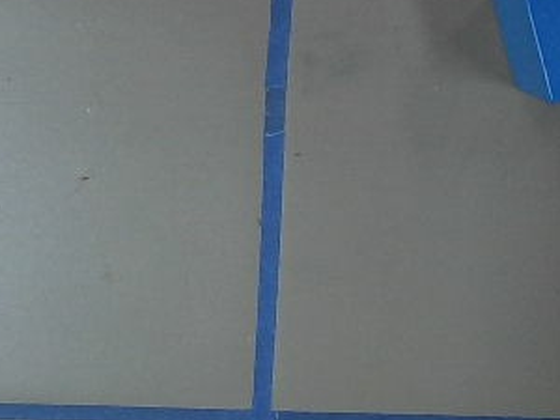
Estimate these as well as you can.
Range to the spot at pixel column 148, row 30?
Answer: Roughly 411 mm
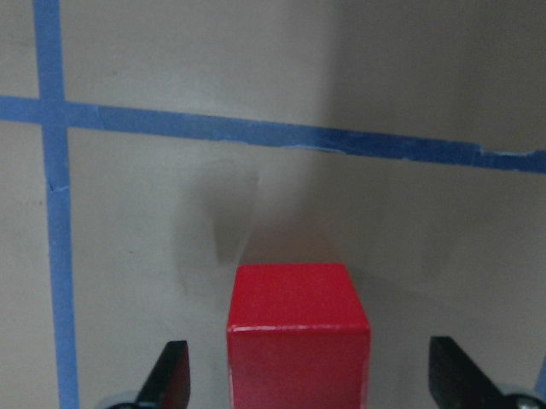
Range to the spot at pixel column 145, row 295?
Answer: Roughly 183 mm
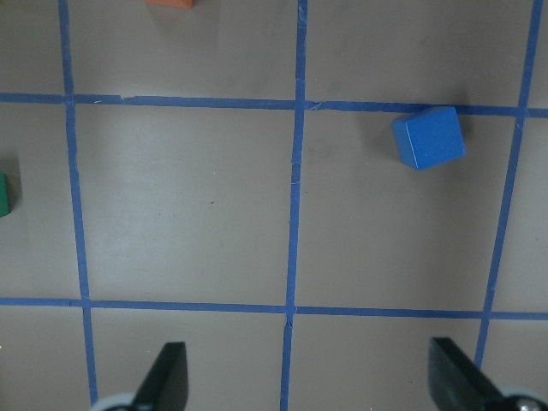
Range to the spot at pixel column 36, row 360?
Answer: Roughly 498 mm
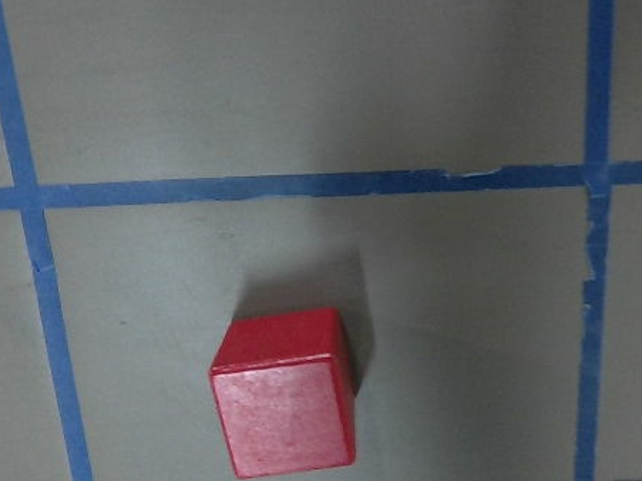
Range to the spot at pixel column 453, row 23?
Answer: Roughly 259 mm
